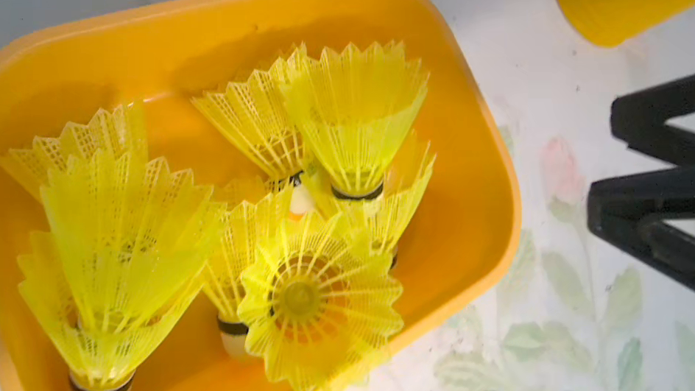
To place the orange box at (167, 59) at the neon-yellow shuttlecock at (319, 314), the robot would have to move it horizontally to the right in the image.
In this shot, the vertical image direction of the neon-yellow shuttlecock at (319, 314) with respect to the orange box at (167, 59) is down.
